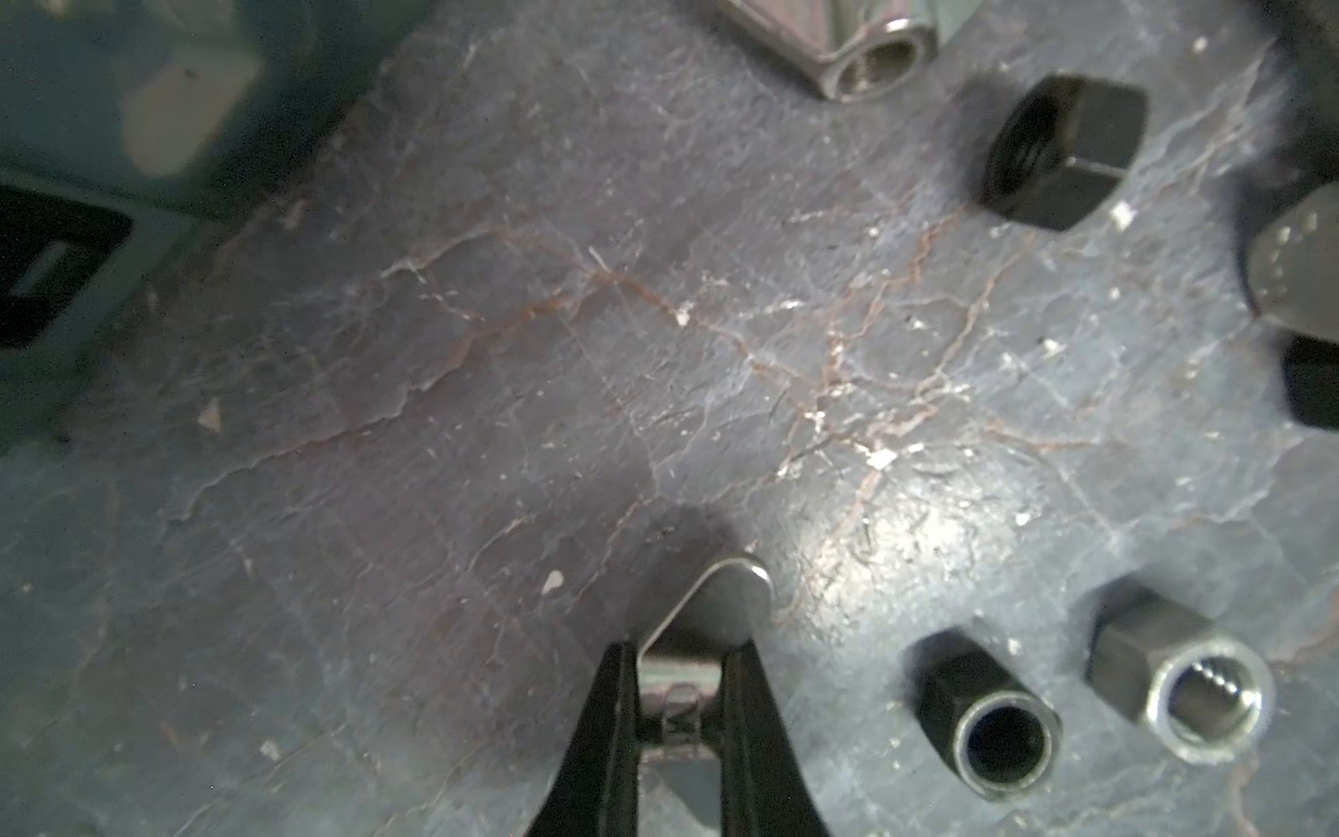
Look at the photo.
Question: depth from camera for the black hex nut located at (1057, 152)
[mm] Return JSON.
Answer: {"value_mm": 73}

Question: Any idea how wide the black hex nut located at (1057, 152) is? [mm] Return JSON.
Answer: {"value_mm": 22}

